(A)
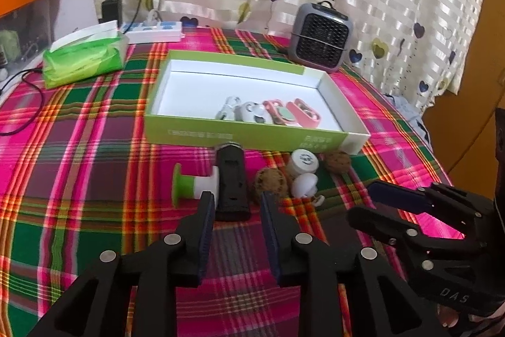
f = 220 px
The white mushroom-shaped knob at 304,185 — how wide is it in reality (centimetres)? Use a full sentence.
Edge to edge, the white mushroom-shaped knob at 304,185 spans 2.1 cm.
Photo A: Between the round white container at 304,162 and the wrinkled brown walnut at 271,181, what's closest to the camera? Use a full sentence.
In the depth comparison of the round white container at 304,162 and the wrinkled brown walnut at 271,181, the closer one is the wrinkled brown walnut.
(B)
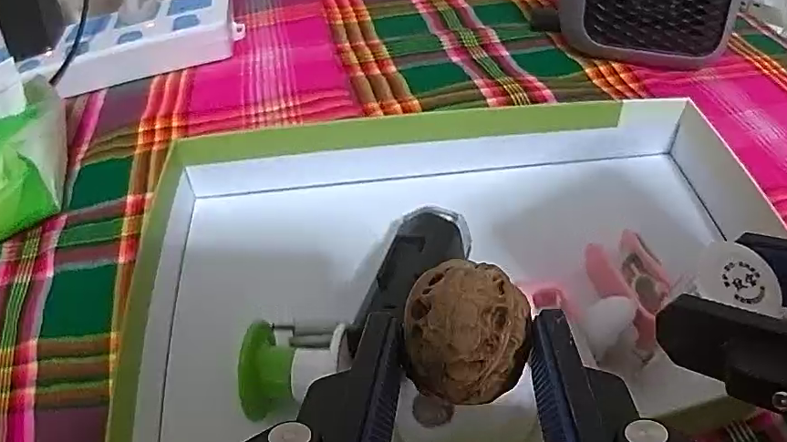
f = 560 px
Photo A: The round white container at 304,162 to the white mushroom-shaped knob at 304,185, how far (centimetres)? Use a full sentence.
The segment joining the round white container at 304,162 and the white mushroom-shaped knob at 304,185 has a length of 2.9 cm.
